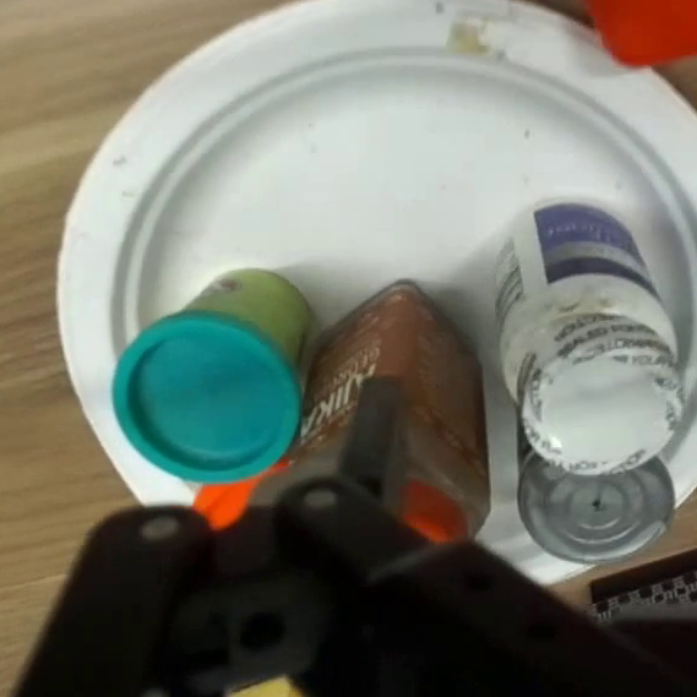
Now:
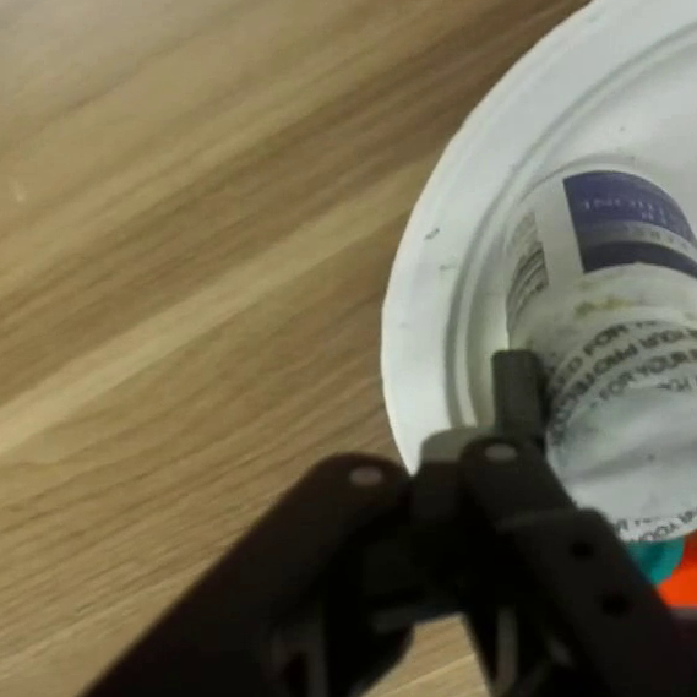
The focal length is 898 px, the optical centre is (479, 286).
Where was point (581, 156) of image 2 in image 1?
[271, 135]
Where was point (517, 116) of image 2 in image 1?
[206, 81]
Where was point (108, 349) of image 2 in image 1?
out of view
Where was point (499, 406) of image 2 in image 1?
on the gripper
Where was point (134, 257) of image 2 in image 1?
out of view
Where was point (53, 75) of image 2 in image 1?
out of view
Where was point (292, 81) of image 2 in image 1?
[40, 3]
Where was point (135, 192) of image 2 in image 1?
out of view
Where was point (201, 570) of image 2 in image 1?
out of view
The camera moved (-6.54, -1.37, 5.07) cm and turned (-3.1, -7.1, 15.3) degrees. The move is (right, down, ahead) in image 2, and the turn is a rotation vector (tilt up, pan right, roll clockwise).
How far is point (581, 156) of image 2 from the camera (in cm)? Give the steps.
Same point in image 1: (271, 135)
Lens distortion: small
Without the rotation = (271, 135) rotated by (3.1, 7.1, -15.3) degrees = (345, 134)
Disparity in x = 345 - 581 = -236 px
Pixels from centre = 345 - 479 = -134 px
Depth = (focal length · move right - pixels from centre · move ahead) / disparity = (898 · (-6.54) - (-134) · 5.07) / (-236) = (-5872.92 - (-679.38)) / (-236) = -5193.54 / (-236) = 22.0 cm
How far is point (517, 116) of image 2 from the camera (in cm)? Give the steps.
Same point in image 1: (206, 81)
Lens distortion: small
Without the rotation = (206, 81) rotated by (3.1, 7.1, -15.3) degrees = (271, 101)
Disparity in x = 271 - 517 = -246 px
Pixels from centre = 271 - 479 = -208 px
Depth = (focal length · move right - pixels from centre · move ahead) / disparity = (898 · (-6.54) - (-208) · 5.07) / (-246) = (-5872.92 - (-1054.56)) / (-246) = -4818.36 / (-246) = 19.6 cm
